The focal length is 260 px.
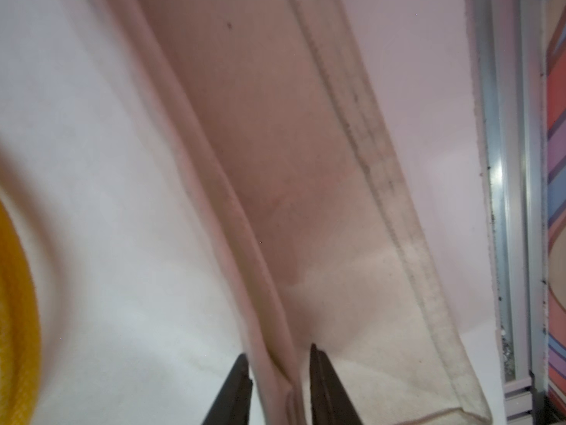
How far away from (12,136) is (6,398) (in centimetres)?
8.1

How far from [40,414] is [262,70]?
0.477 feet

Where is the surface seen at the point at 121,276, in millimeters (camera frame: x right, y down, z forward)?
(-57, 21, 91)

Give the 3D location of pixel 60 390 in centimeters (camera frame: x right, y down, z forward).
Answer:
(-8.6, 6.4, 9.8)

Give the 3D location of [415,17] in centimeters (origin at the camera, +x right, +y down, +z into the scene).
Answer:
(5.0, -6.8, 9.8)

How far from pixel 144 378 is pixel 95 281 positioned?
4.4 centimetres

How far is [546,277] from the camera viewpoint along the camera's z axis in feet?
0.634

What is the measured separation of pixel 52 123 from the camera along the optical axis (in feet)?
0.247

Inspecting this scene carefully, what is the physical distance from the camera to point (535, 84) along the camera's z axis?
0.147 m

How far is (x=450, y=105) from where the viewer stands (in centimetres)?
11.0

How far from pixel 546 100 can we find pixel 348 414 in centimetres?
19.8

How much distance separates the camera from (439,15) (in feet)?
0.326

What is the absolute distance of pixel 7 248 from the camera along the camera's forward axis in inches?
2.98

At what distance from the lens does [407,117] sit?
0.107 metres

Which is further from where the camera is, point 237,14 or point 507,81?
point 507,81

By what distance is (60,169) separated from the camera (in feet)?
0.258

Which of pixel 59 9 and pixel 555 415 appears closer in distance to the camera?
pixel 59 9

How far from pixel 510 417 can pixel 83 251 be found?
13.02 inches

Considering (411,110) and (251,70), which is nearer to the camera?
(251,70)

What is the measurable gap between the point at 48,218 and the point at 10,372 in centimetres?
4.9

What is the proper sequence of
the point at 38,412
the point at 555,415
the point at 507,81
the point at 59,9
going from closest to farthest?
the point at 59,9
the point at 38,412
the point at 507,81
the point at 555,415

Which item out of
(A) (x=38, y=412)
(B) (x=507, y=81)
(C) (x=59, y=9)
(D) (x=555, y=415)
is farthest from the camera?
(D) (x=555, y=415)

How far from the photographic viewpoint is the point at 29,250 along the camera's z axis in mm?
84
